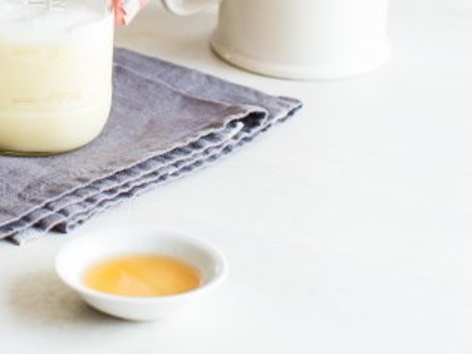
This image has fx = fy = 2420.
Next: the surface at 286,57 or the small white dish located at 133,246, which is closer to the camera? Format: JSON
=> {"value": "small white dish located at 133,246"}
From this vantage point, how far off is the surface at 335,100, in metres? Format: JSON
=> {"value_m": 1.252}
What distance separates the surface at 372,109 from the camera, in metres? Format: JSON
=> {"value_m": 1.243}
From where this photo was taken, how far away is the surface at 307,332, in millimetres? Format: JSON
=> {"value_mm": 1036}
